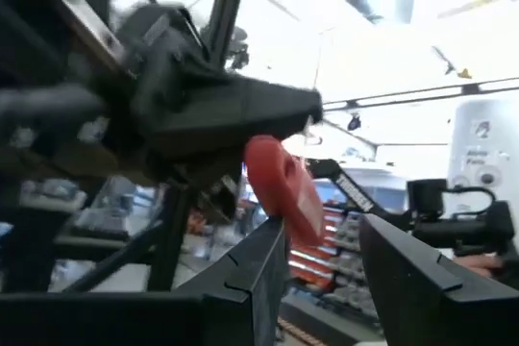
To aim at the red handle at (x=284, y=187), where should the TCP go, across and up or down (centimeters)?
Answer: 1.3 to the left, 1.6 up
